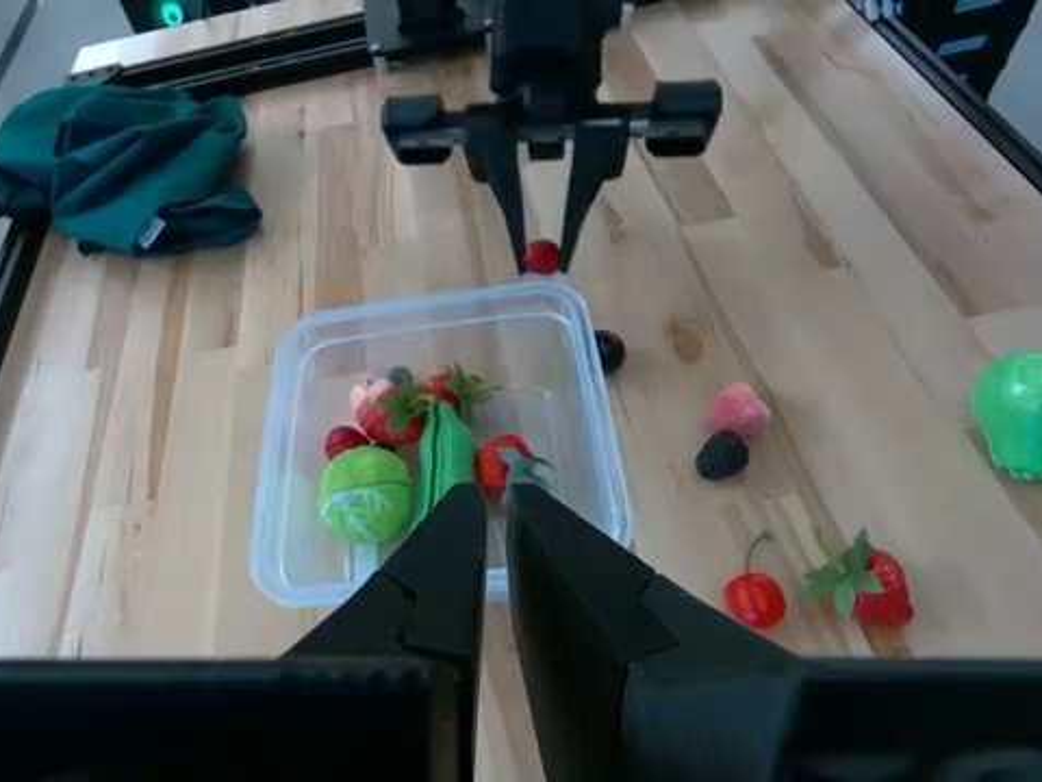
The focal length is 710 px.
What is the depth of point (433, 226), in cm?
54.6
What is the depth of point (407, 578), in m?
0.073
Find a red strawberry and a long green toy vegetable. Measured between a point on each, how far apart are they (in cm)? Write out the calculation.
Red strawberry: at (346, 437), depth ≈ 41.2 cm
Long green toy vegetable: at (448, 437), depth ≈ 39.5 cm
Offset across the image ≈ 5.9 cm
Depth offset = 41.2 - 39.5 = 1.7 cm
Total distance = sqrt(offset across the image^2 + depth offset^2) = sqrt(5.9^2 + 1.7^2) = 6.1 cm
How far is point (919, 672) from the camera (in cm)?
3.6
